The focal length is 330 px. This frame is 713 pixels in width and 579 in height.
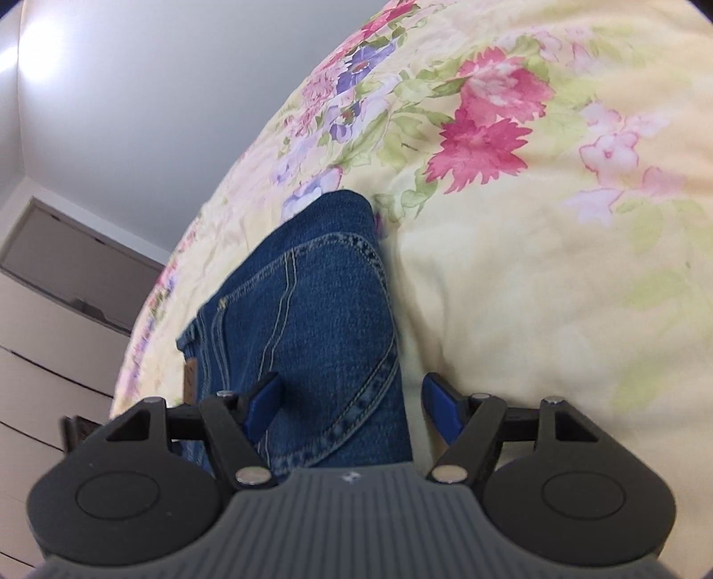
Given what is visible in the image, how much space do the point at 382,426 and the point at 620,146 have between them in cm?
15.1

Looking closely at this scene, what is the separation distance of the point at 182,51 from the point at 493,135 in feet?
6.469

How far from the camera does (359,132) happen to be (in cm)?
25.1

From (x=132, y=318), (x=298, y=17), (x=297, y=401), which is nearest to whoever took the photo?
(x=297, y=401)

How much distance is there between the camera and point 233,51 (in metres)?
1.319

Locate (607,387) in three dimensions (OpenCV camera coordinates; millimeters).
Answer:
(77, 27, 77)

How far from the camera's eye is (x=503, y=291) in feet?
0.397

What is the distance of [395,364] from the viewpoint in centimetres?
12.8

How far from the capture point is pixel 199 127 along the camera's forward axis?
5.674ft

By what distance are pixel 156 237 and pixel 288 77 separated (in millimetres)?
1960

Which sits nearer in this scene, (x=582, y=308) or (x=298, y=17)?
(x=582, y=308)

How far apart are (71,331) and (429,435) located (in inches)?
88.54

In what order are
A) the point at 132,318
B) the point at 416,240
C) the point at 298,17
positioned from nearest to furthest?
the point at 416,240 → the point at 298,17 → the point at 132,318

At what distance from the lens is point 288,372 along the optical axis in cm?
15.2

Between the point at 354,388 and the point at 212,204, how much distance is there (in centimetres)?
74.5

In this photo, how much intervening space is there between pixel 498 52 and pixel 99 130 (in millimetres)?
2591

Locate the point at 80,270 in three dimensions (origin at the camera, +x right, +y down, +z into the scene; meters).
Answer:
(-2.252, -0.242, 2.089)

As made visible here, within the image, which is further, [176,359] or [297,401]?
[176,359]

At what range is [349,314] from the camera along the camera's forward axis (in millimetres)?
144

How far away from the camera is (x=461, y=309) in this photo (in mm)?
134

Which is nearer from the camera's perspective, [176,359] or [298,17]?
[176,359]

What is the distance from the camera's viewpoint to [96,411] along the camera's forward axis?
146.0 cm

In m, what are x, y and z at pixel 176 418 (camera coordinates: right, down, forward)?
(-0.050, 0.034, 0.081)
